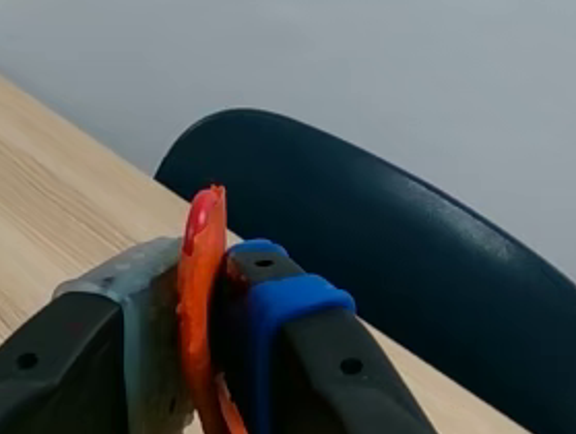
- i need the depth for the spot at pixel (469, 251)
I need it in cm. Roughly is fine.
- 66 centimetres
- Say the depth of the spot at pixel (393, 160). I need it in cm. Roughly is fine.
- 116 centimetres
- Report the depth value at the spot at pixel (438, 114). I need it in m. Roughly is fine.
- 1.13 metres
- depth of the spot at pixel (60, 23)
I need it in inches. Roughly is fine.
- 36 inches
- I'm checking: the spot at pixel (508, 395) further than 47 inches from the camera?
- No
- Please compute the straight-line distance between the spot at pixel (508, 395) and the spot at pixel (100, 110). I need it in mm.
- 617 millimetres
